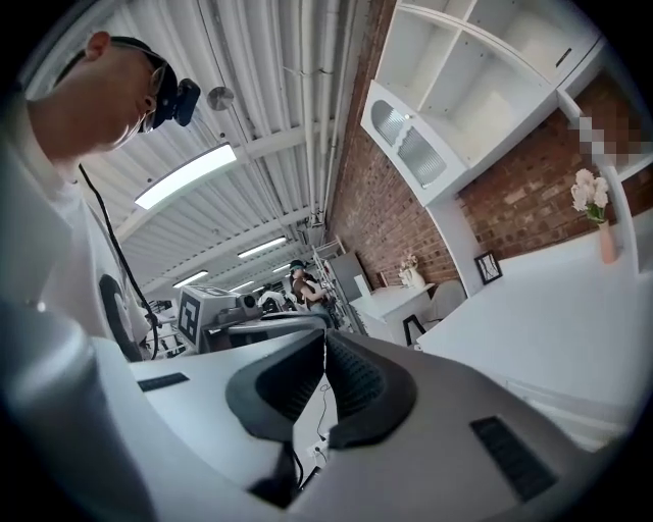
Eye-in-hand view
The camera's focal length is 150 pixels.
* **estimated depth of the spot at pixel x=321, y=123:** 1.27 m
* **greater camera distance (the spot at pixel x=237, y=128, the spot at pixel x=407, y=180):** The spot at pixel x=237, y=128
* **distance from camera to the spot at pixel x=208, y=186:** 1.74 m
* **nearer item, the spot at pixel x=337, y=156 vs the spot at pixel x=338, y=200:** The spot at pixel x=337, y=156
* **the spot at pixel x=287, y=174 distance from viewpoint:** 2.31 m
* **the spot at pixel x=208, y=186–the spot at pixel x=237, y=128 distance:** 0.94 m
